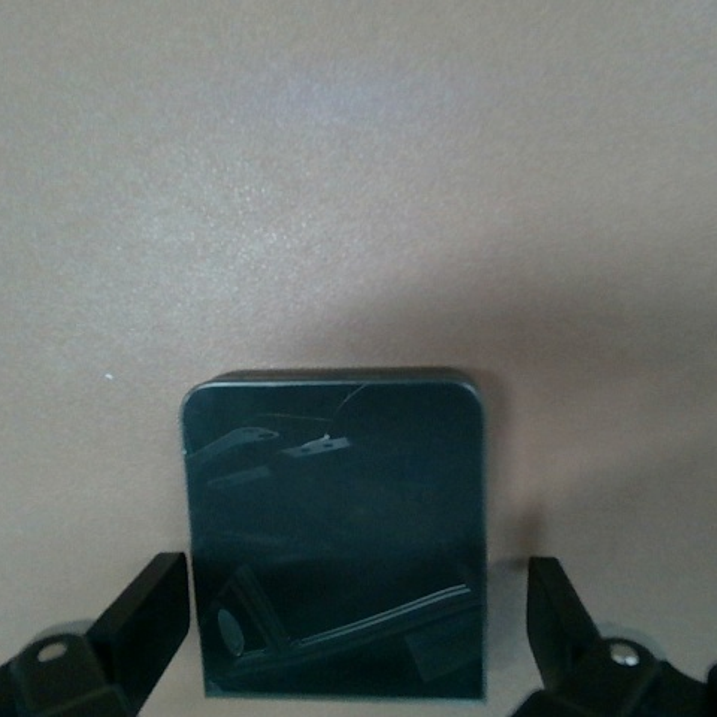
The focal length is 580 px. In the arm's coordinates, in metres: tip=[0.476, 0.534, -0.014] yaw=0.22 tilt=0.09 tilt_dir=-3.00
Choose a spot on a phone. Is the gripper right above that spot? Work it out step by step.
Phone: at (335, 537)
Where the gripper would land: (363, 571)
Gap right in the picture ≈ -0.003 m
Gap up in the picture ≈ 0.020 m
Picture right, in the arm's axes = (cos(yaw), sin(yaw)) = (cos(0.22), sin(0.22)) = (0.976, 0.218)
Picture up, in the arm's axes = (-sin(yaw), cos(yaw)) = (-0.218, 0.976)
Move = gap right × picture right + gap up × picture up = -0.003 × (0.976, 0.218) + 0.020 × (-0.218, 0.976) = (-0.007, 0.019) m
Goal = tip + move = (0.476, 0.534) + (-0.007, 0.019) = (0.469, 0.553) m
Distance to move = √((-0.007)² + 0.019²) = 0.02025 m
Lined up (within 0.02 m)? 0.02025 ≥ 0.02, so no
